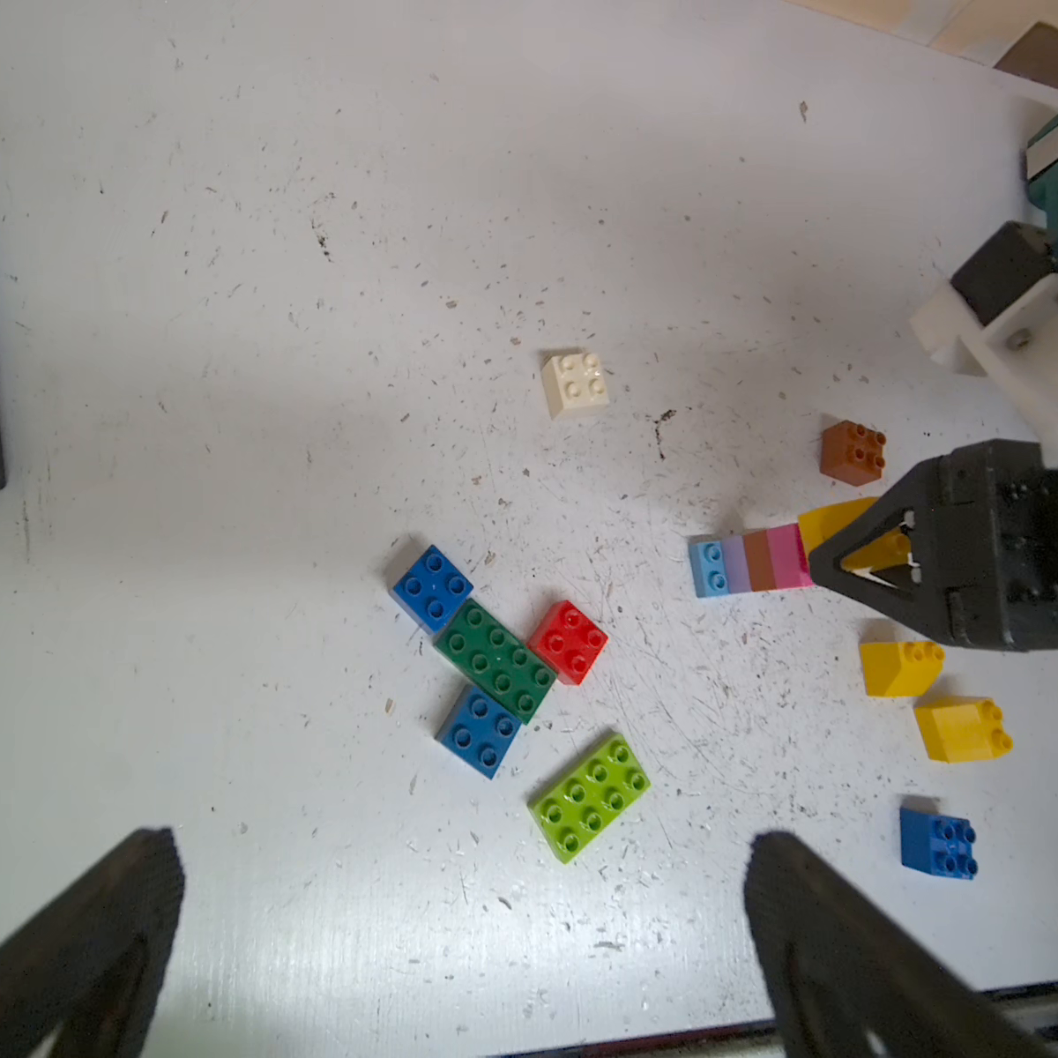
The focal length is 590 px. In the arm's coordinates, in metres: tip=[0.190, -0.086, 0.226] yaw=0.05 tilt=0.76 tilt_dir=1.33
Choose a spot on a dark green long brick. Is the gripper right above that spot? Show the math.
Dark green long brick: at (487, 651)
Spot straight below the gripper: (352, 748)
Offset right in the image ≈ 0.068 m
Offset up in the image ≈ 0.045 m
Image right, in the arm's axes = (cos(yaw), sin(yaw)) = (cos(0.05), sin(0.05)) = (0.999, 0.050)
Image up, in the arm's axes = (-sin(yaw), cos(yaw)) = (-0.050, 0.999)
Move = offset right · image right + offset up · image up = 0.068 · (0.999, 0.050) + 0.045 · (-0.050, 0.999) = (0.066, 0.048) m
New position = tip + move = (0.190, -0.086) + (0.066, 0.048) = (0.256, -0.038) m
Length of the move = √(0.066² + 0.048²) = 0.082 m
Lined up (within 0.02 m)? 0.082 ≥ 0.02, so no
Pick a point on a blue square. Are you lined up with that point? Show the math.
Blue square: at (434, 589)
Spot straight below the gripper: (352, 748)
Offset right in the image ≈ 0.038 m
Offset up in the image ≈ 0.074 m
Image right, in the arm's axes = (cos(yaw), sin(yaw)) = (cos(0.05), sin(0.05)) = (0.999, 0.050)
Image up, in the arm's axes = (-sin(yaw), cos(yaw)) = (-0.050, 0.999)
Move = offset right · image right + offset up · image up = 0.038 · (0.999, 0.050) + 0.074 · (-0.050, 0.999) = (0.034, 0.076) m
New position = tip + move = (0.190, -0.086) + (0.034, 0.076) = (0.224, -0.010) m
Length of the move = √(0.034² + 0.076²) = 0.083 m
Lined up (within 0.02 m)? 0.083 ≥ 0.02, so no
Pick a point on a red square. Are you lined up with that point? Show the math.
Red square: at (569, 641)
Spot straight below the gripper: (352, 748)
Offset right in the image ≈ 0.113 m
Offset up in the image ≈ 0.050 m
Image right, in the arm's axes = (cos(yaw), sin(yaw)) = (cos(0.05), sin(0.05)) = (0.999, 0.050)
Image up, in the arm's axes = (-sin(yaw), cos(yaw)) = (-0.050, 0.999)
Move = offset right · image right + offset up · image up = 0.113 · (0.999, 0.050) + 0.050 · (-0.050, 0.999) = (0.110, 0.056) m
New position = tip + move = (0.190, -0.086) + (0.110, 0.056) = (0.300, -0.030) m
Length of the move = √(0.110² + 0.056²) = 0.123 m
Lined up (within 0.02 m)? 0.123 ≥ 0.02, so no
